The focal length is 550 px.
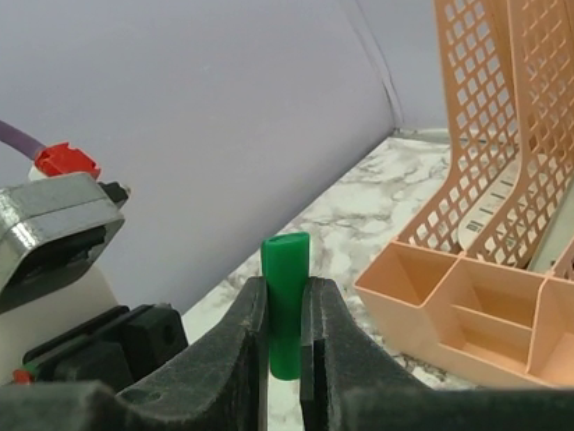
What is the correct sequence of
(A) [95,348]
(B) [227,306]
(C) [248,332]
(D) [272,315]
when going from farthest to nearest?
(B) [227,306] > (A) [95,348] > (D) [272,315] > (C) [248,332]

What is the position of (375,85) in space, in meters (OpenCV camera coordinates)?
(0.147, -0.214, 0.904)

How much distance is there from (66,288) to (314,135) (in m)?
0.689

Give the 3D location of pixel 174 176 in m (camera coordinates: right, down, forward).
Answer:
(-0.153, -0.053, 0.764)

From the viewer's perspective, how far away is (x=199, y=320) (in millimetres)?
745

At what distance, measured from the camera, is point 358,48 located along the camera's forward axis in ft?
2.863

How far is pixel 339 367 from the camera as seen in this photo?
0.084 m

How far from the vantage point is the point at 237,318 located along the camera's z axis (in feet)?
0.361

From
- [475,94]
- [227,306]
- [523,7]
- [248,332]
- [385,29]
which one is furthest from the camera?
[385,29]

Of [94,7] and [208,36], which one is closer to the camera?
[94,7]

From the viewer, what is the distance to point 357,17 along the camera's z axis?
84.1 cm

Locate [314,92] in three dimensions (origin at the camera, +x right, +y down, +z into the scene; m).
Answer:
(0.043, -0.189, 0.848)

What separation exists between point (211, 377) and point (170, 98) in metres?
0.697

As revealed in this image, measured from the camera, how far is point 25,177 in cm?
66.9

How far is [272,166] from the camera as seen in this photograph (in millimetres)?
839

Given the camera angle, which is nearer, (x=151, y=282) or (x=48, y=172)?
(x=48, y=172)

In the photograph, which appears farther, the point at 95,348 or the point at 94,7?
the point at 94,7

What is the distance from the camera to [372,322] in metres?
0.580

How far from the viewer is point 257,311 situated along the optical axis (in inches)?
4.54

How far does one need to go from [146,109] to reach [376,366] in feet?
2.264

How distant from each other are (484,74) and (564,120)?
10.0cm

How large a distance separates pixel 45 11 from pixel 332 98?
41.7 centimetres

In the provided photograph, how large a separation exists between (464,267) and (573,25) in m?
0.267
